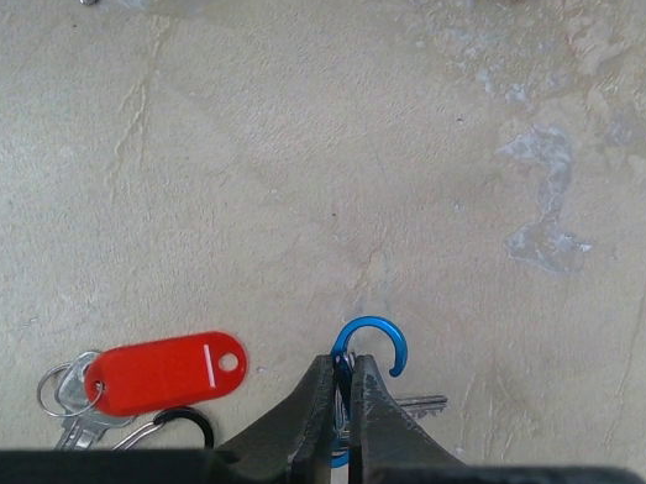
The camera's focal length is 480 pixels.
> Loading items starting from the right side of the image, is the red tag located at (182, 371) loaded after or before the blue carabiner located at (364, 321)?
after
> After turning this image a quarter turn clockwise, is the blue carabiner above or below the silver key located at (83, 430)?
below
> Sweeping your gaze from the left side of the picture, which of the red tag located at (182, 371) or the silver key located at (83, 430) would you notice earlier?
the silver key
